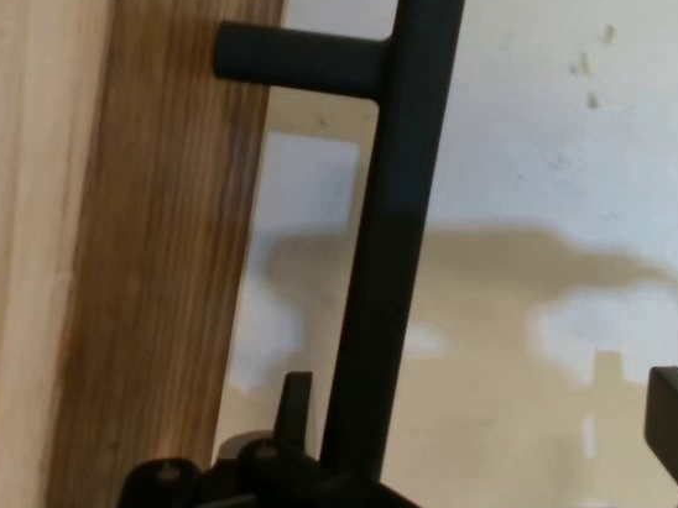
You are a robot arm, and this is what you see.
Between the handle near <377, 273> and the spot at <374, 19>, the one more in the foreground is the handle near <377, 273>.
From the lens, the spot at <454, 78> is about 24.4 centimeters away.
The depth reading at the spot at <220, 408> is 25.5 centimeters.
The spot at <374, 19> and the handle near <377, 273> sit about 12.3 centimeters from each other.
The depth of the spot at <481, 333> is 24.1 centimeters.
